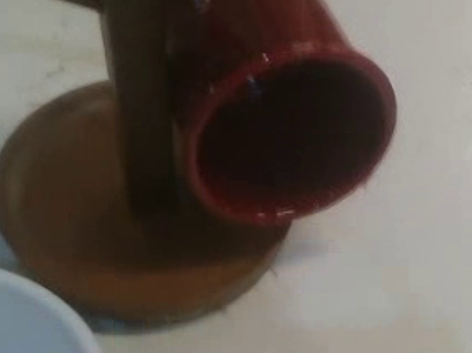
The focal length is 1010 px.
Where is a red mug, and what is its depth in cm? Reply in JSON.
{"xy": [284, 110], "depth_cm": 51.3}
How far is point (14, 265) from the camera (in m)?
0.499
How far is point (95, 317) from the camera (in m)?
0.487
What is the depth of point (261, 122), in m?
0.512
